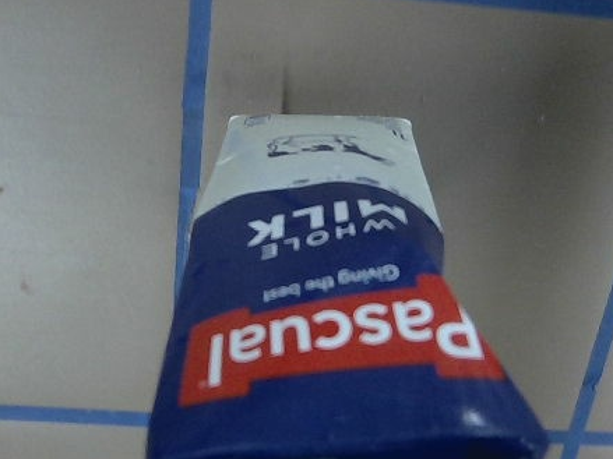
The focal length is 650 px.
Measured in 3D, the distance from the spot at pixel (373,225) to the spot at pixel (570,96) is two hundred nine millimetres.
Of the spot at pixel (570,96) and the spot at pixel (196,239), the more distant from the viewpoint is the spot at pixel (570,96).
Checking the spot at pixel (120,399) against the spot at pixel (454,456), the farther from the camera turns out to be the spot at pixel (120,399).
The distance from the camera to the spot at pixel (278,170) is one hundred ninety-nine millimetres.
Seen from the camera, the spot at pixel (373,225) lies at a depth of one hundred sixty-four millimetres.
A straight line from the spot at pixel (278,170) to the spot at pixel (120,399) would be two hundred nineteen millimetres long.
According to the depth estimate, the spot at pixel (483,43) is three hundred fifteen millimetres from the camera.
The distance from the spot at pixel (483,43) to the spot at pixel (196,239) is two hundred three millimetres.
